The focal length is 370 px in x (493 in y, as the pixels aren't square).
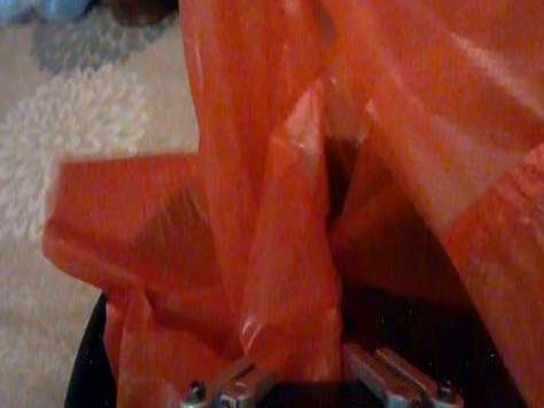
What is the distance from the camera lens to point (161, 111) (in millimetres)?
684

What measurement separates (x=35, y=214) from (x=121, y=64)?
0.964ft

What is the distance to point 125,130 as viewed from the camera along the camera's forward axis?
2.219ft

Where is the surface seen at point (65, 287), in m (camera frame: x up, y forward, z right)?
(-0.088, 0.532, -0.289)

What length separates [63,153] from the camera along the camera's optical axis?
67.6 cm

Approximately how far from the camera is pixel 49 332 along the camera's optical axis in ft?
1.640

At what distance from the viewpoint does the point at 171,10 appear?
85.0 centimetres

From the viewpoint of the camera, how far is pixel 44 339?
49.6cm

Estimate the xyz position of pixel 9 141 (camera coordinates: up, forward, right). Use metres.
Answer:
(0.087, 0.712, -0.486)

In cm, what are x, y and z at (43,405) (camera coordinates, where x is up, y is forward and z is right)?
(-18.2, 45.3, -27.5)

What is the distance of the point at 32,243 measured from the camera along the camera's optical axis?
1.903ft

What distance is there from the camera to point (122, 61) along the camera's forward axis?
0.787 meters

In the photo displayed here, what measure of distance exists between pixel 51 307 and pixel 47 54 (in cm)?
52.0

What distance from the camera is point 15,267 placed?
1.841 feet
